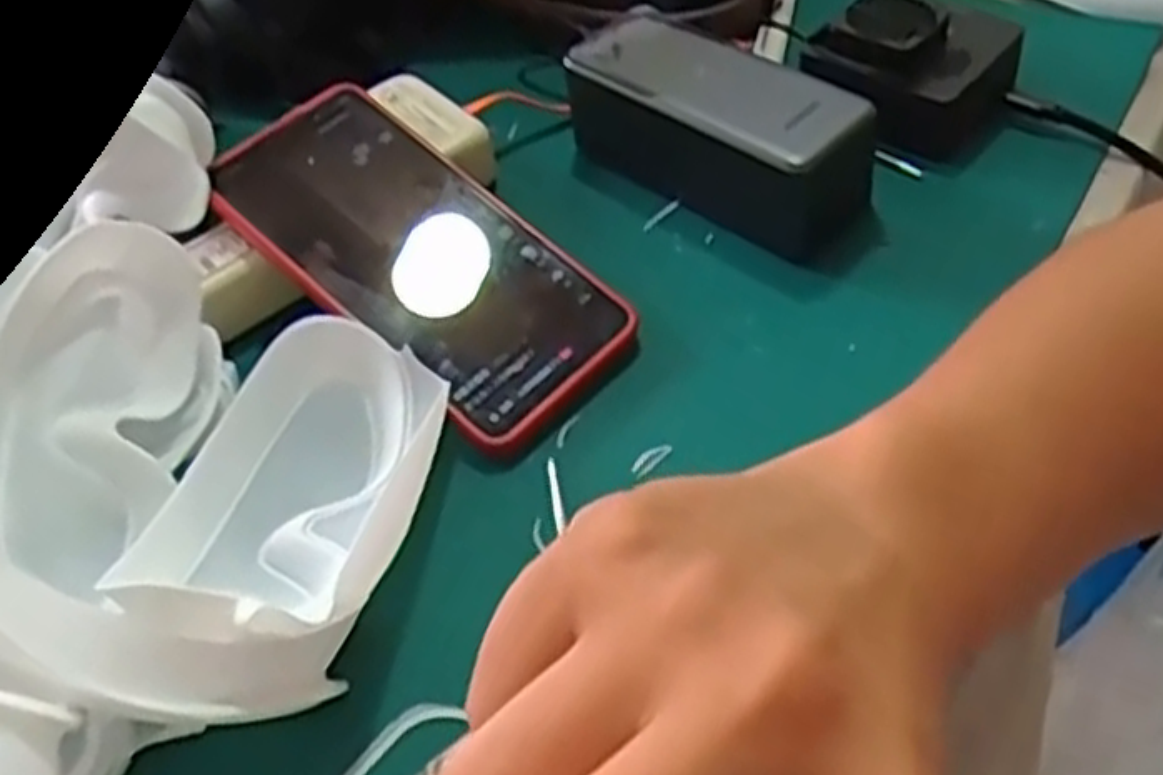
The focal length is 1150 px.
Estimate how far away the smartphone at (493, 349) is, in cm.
42.8
